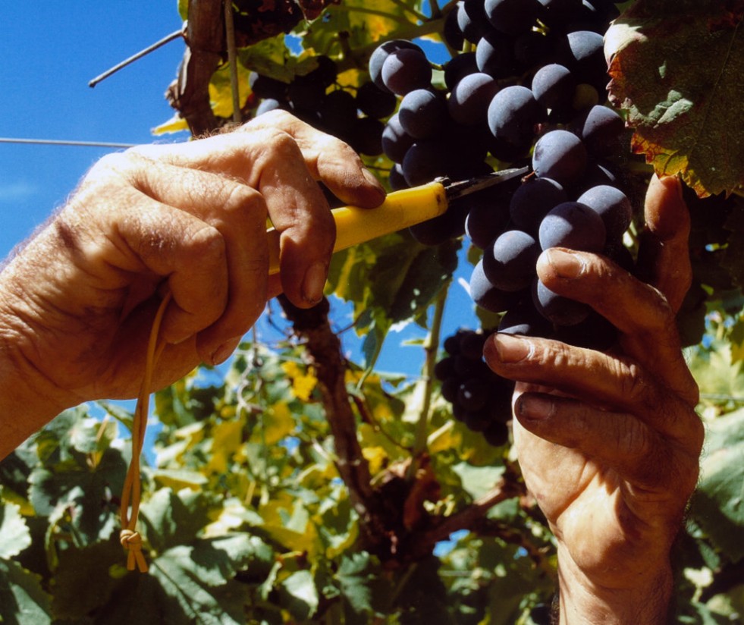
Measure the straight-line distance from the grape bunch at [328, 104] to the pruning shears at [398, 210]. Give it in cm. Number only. 13.4
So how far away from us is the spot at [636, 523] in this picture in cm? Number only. 44.6
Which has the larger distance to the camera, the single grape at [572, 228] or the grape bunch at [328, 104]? grape bunch
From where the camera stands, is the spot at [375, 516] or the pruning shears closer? pruning shears
